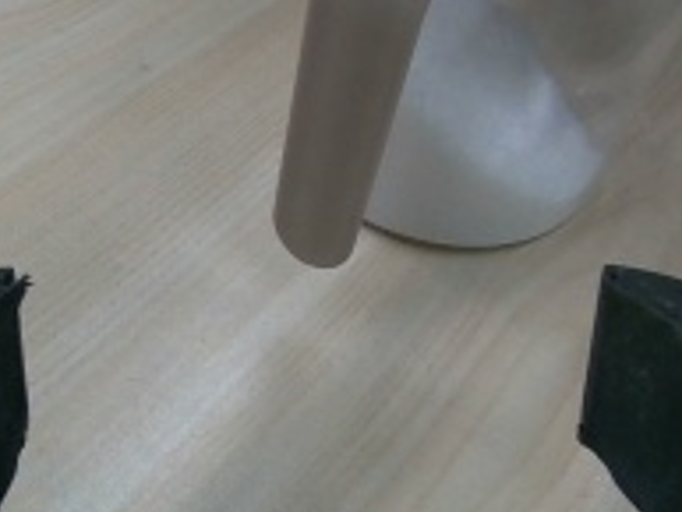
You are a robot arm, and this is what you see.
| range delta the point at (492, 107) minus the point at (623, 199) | -0.049 m |
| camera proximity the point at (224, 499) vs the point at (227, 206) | The point at (224, 499) |
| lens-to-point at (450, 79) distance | 0.154 m |
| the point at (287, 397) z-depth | 0.157 m |
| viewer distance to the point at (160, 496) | 0.139 m |
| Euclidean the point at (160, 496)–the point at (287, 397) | 0.033 m |
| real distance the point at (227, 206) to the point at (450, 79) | 0.063 m |
